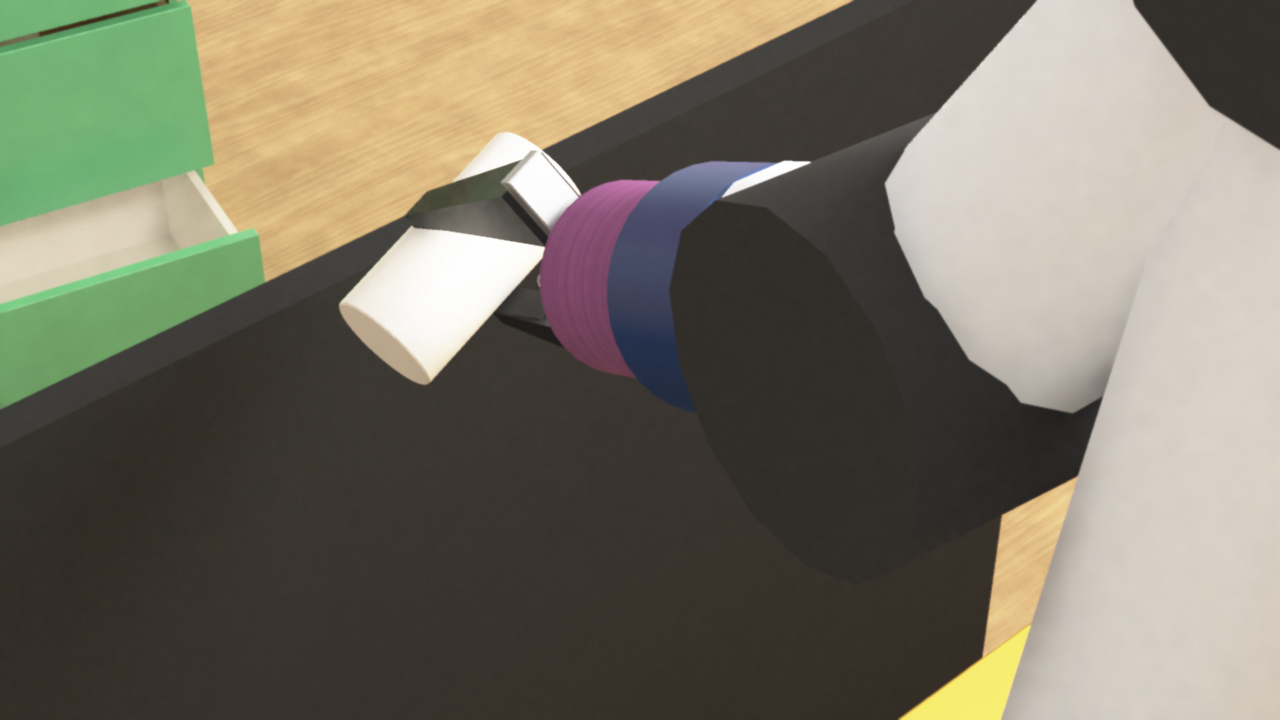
> Could you tell me how far apart the cylinder at 439,284 and point 1157,147 really are in cm? A rough figure will do. Just the number.
39
> For this image, determine the depth of the cylinder at 439,284. In cm, please. A rough figure will do. Just the number.
74
> Measure point 1269,351 to point 365,304, straight line. In cm, please. A rough figure will do. Just the number.
41
> Can you tell how far point 1112,345 is from the camera in cm? A rough figure will do. Just the number.
45
> Is it point 365,304 or point 1269,351 that's closer to the camera?
point 1269,351
> Say whether point 1157,147 sits closer to the lens than point 699,225 does.
yep
> Which of point 755,583 and point 318,96 is the camera farther from?
point 318,96
> distance from point 699,225 to point 318,96 in cm? A rough figure will do. Just the number.
216
